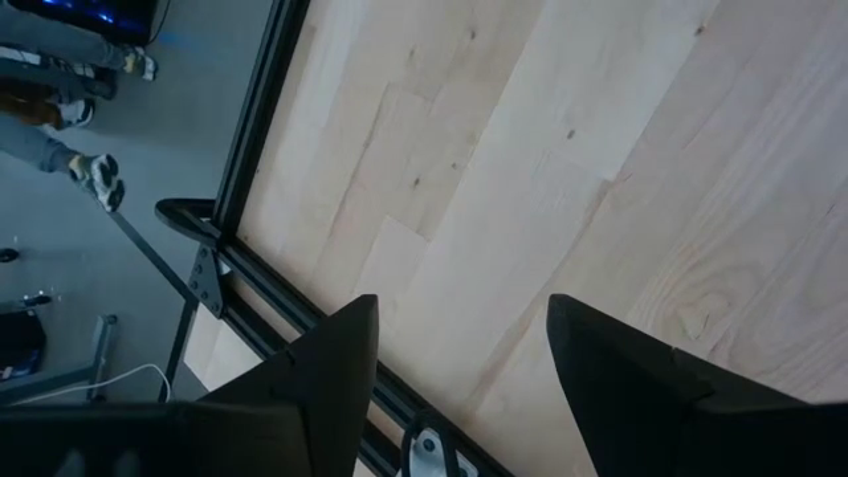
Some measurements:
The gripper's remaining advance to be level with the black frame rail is 0.332 m.
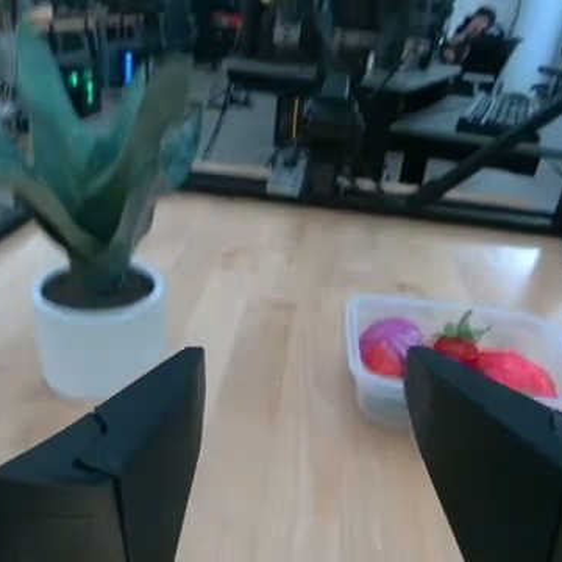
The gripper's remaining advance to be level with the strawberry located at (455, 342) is 0.255 m.
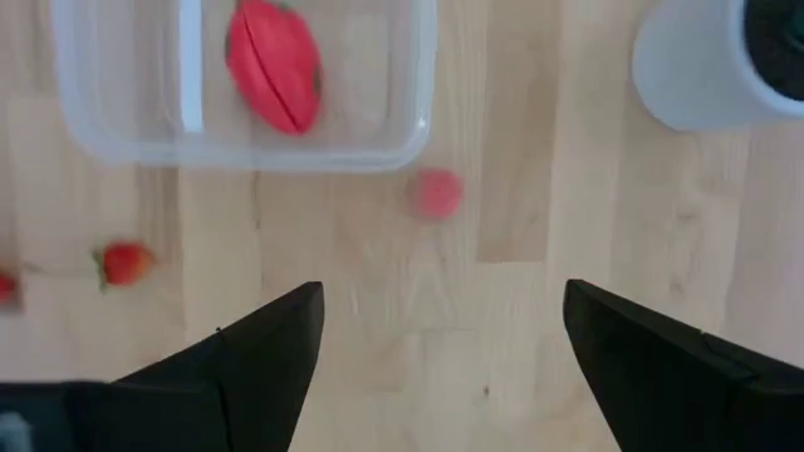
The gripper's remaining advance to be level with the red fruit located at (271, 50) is 0.119 m.
